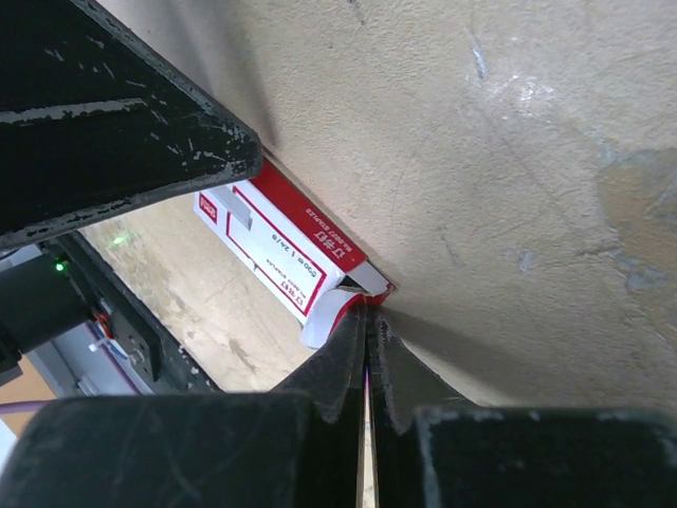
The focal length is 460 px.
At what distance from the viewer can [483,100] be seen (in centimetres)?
9.1

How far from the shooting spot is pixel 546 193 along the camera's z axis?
0.091m

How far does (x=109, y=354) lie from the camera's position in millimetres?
473

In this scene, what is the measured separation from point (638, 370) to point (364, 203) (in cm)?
7.8

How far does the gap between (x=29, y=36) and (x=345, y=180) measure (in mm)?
76

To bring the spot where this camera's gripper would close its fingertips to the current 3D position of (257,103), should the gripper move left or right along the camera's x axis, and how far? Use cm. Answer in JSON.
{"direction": "left", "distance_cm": 3.3}

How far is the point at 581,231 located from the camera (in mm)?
89

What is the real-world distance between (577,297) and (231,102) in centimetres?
11.8

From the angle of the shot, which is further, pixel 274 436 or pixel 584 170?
pixel 584 170

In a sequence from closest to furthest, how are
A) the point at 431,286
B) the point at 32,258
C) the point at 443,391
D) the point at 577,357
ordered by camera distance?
the point at 443,391 < the point at 577,357 < the point at 431,286 < the point at 32,258

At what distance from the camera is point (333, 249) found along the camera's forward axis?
0.455 feet

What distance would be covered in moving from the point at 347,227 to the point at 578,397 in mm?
78

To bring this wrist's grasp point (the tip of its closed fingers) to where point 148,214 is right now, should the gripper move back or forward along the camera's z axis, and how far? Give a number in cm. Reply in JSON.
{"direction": "forward", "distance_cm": 9.9}

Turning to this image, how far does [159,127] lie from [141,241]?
0.589 ft

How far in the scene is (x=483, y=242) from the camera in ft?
0.352

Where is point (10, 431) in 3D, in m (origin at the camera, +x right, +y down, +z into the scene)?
(-0.528, 0.286, 0.769)

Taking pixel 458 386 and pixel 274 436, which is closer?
pixel 274 436

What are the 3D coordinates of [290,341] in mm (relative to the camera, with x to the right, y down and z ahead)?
(-21, 38, 204)

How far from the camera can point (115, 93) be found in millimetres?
107

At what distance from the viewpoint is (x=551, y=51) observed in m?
0.078

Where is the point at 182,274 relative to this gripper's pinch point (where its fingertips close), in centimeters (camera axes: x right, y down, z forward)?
(-9.3, -1.7, 10.8)

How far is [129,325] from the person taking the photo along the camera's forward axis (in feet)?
1.124

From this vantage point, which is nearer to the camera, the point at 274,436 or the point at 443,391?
the point at 274,436

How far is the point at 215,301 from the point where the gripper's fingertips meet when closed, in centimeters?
11.8

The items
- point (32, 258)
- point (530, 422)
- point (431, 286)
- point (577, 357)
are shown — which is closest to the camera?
point (530, 422)

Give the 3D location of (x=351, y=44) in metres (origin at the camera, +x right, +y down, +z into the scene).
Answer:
(0.003, -0.049, 0.108)
